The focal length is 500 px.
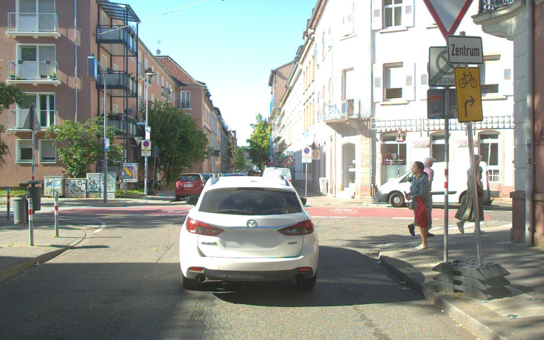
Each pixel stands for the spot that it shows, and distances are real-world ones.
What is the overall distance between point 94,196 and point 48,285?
21.6 metres

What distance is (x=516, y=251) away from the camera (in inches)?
330

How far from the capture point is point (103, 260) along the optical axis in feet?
28.8

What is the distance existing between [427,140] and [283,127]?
4896 centimetres

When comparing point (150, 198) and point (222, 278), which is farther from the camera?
point (150, 198)

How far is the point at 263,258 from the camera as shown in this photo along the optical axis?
5.80 meters

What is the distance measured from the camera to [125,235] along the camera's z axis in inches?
465

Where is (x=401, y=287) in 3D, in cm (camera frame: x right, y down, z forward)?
(177, 154, 689)

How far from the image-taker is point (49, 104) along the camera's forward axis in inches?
1238

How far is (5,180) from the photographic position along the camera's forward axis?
101ft

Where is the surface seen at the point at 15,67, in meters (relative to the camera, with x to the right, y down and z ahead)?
(-15.72, -5.99, 30.89)

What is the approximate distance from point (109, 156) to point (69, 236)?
18.3m

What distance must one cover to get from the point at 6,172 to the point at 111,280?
90.5 ft

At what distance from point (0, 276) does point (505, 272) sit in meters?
7.11

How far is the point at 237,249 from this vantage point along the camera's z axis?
18.9 ft

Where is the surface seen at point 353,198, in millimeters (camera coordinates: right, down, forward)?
(4482, 1506, 27671)

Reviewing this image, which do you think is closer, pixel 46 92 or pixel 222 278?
pixel 222 278

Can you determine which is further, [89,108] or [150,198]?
[89,108]

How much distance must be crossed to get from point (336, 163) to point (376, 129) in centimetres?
321

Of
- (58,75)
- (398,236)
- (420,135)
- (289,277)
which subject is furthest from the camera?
(58,75)

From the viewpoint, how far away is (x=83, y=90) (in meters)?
31.2

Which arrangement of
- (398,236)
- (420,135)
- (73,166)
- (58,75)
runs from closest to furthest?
(398,236) → (420,135) → (73,166) → (58,75)

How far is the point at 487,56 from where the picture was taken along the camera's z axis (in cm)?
608
